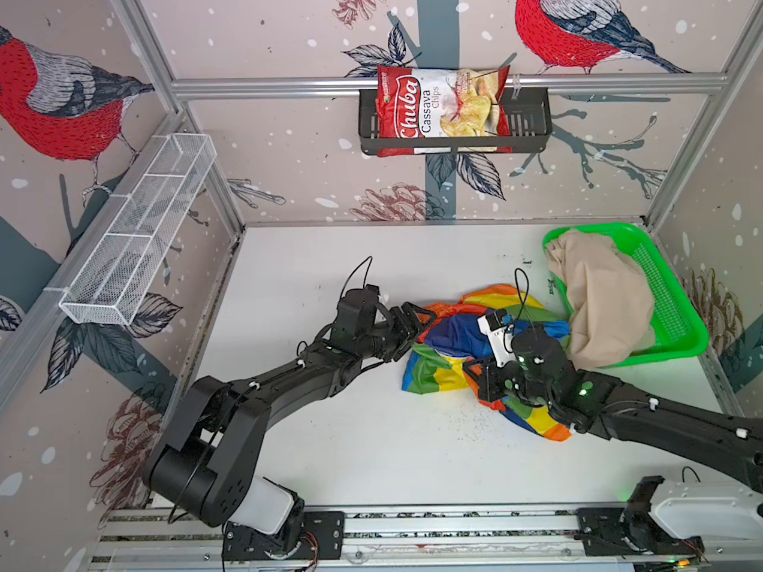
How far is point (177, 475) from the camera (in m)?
0.440
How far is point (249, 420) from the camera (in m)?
0.453
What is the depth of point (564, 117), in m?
1.056
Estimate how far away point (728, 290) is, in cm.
97.6
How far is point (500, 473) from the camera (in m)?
0.839
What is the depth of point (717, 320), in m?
1.022
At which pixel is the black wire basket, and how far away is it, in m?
(527, 112), 0.980 m
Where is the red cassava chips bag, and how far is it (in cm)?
(436, 116), 91.1 cm
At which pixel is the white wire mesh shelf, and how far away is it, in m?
(138, 223), 0.810 m
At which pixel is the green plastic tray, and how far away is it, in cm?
(677, 330), 96.4 cm
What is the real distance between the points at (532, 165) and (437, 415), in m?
0.685
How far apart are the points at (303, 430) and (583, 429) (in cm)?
53.8
